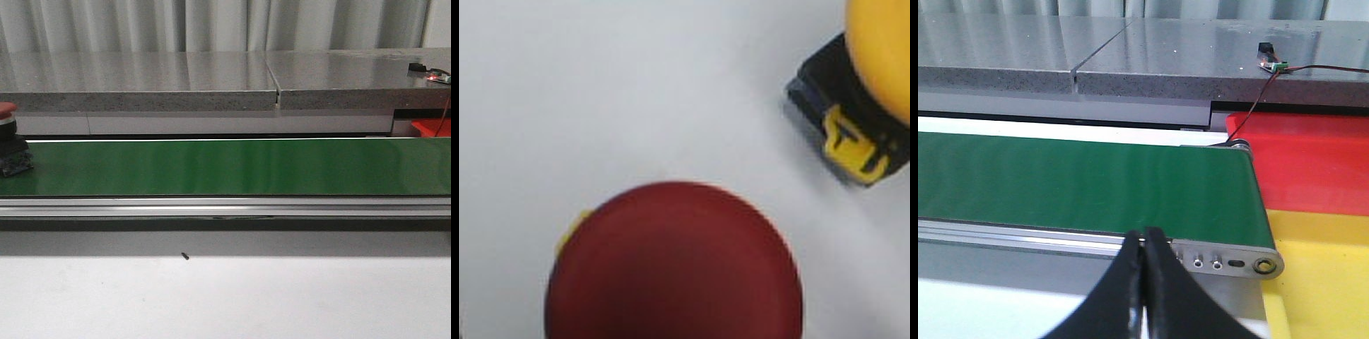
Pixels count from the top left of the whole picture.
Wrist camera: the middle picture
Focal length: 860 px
Q1. Can you tell how far the surface at column 532, row 272 is from the camera? Answer in a sentence.
A1. The photo places the surface at column 532, row 272 at a depth of 20.3 centimetres.

Q2. Tell me which of the red button at pixel column 673, row 311 and the white counter at pixel column 508, row 84 sits nearer to the lens. Answer in a sentence.
A2. Of the red button at pixel column 673, row 311 and the white counter at pixel column 508, row 84, the lower depth value goes to the red button.

Q3. Compute the depth of the surface at column 846, row 57 in camera coordinates. Answer in a sentence.
A3. The range from the camera to the surface at column 846, row 57 is 17.2 centimetres.

Q4. Find the depth of the surface at column 470, row 131. Answer in a sentence.
A4. The surface at column 470, row 131 is at a depth of 20.6 centimetres.

Q5. How much more distant than the surface at column 789, row 299 is the surface at column 629, row 133? Answer in a sentence.
A5. In this image, the surface at column 629, row 133 is behind the surface at column 789, row 299 by roughly 7.8 centimetres.

Q6. Out of the surface at column 872, row 329 and the surface at column 882, row 131, which is closer in? Answer in a sentence.
A6. In this photo, of the surface at column 872, row 329 and the surface at column 882, row 131, the one closer to the camera is the surface at column 882, row 131.

Q7. Next, the distance between the red button at pixel column 673, row 311 and the surface at column 872, row 329. Answer in a sentence.
A7. The segment joining the red button at pixel column 673, row 311 and the surface at column 872, row 329 has a length of 8.8 centimetres.

